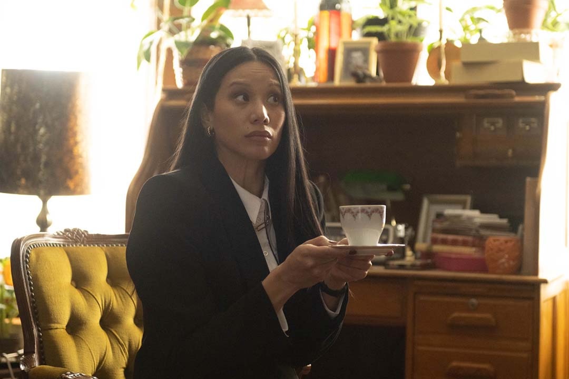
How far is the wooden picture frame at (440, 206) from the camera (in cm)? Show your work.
Opposite edges: (420, 207), (471, 207)
Physical span: about 18.9 cm
Span in pixels = 471 - 420 = 51 px
Focal length: about 780 px
Depth = focal length * physical span / span in pixels = 780 * 18.9 / 51 = 289.1 cm
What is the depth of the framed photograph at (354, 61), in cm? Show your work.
Opposite edges: (352, 39), (352, 83)
Physical span: about 16.3 cm
Span in pixels = 83 - 39 = 44 px
Depth = focal length * physical span / span in pixels = 780 * 16.3 / 44 = 289.0 cm
